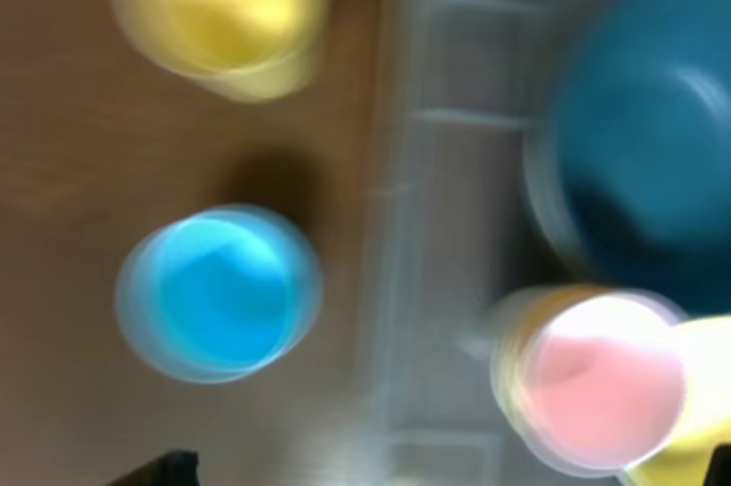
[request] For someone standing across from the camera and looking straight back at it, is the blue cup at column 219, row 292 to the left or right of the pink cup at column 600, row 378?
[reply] right
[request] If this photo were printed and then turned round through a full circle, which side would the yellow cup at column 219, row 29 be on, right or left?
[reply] left
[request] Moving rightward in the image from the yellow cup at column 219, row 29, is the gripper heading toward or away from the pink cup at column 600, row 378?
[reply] toward
